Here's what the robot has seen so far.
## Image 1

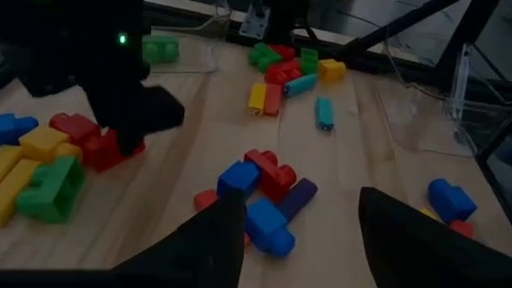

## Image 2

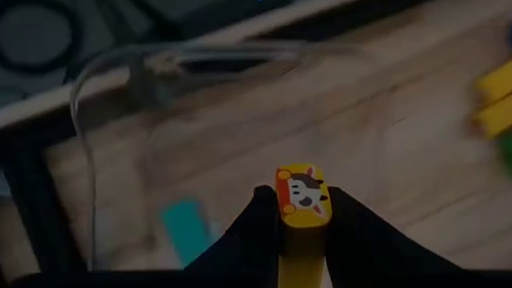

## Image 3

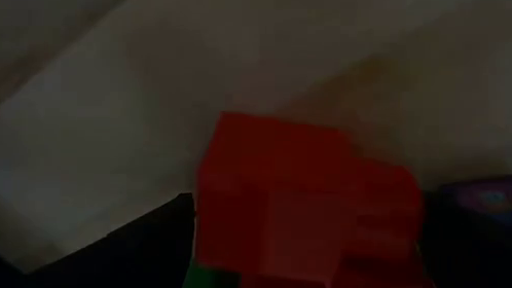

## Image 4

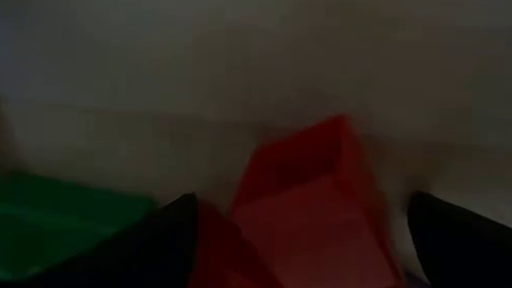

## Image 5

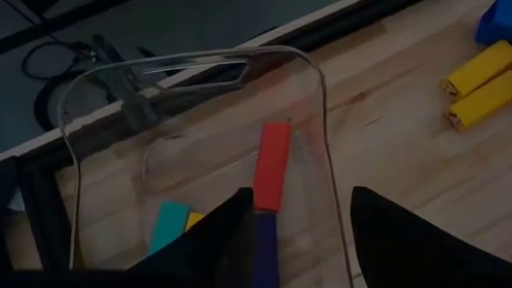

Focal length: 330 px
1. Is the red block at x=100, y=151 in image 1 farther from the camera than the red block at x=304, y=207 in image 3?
Yes.
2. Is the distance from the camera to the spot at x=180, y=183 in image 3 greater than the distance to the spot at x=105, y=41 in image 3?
Yes.
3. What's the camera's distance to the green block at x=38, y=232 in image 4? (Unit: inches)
4.4 in.
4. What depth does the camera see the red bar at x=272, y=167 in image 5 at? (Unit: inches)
11.1 in.
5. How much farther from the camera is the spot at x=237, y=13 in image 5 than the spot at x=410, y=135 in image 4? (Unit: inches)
50.8 in.
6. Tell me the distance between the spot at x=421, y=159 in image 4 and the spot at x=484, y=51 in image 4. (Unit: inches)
1.3 in.
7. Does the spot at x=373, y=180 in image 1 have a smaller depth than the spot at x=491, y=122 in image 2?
No.
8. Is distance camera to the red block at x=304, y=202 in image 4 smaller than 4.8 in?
Yes.
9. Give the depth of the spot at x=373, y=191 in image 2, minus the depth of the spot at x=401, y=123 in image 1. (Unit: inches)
-11.6 in.
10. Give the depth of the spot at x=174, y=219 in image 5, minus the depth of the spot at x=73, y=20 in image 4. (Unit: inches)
6.8 in.
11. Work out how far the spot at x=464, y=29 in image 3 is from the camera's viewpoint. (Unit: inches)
3.3 in.
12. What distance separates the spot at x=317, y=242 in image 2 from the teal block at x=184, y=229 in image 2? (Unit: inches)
7.5 in.
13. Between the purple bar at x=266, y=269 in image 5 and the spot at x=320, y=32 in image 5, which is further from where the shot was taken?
The spot at x=320, y=32 in image 5.
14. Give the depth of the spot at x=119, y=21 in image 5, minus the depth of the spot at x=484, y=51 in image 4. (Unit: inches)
52.7 in.
